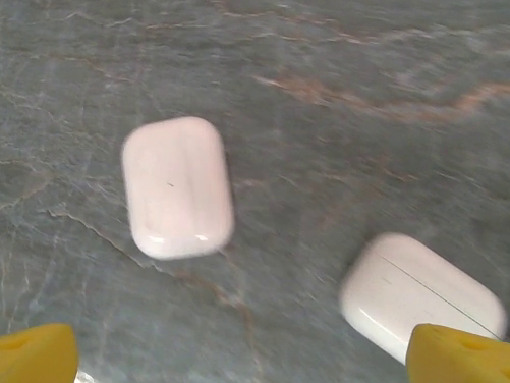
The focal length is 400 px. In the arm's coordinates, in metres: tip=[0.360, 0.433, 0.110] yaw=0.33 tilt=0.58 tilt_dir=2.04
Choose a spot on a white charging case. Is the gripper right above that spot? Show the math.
White charging case: at (400, 286)
Spot straight below the gripper: (259, 294)
Offset right in the picture ≈ 0.057 m
Offset up in the picture ≈ 0.006 m
Picture right, in the arm's axes = (cos(yaw), sin(yaw)) = (cos(0.33), sin(0.33)) = (0.946, 0.324)
Picture up, in the arm's axes = (-sin(yaw), cos(yaw)) = (-0.324, 0.946)
Move = offset right × picture right + offset up × picture up = 0.057 × (0.946, 0.324) + 0.006 × (-0.324, 0.946) = (0.052, 0.024) m
Goal = tip + move = (0.360, 0.433) + (0.052, 0.024) = (0.412, 0.457) m
Distance to move = √(0.052² + 0.024²) = 0.057 m
Lined up (within 0.02 m)? 0.057 ≥ 0.02, so no
